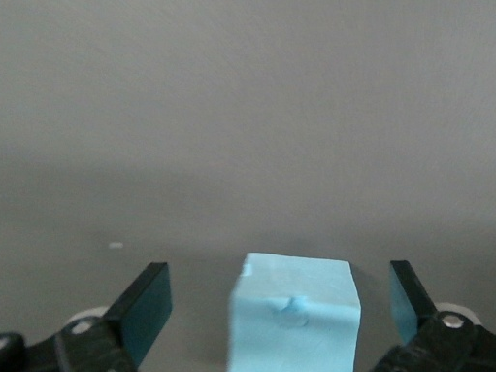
Q1. Do you have the blue block in sight?
A1. yes

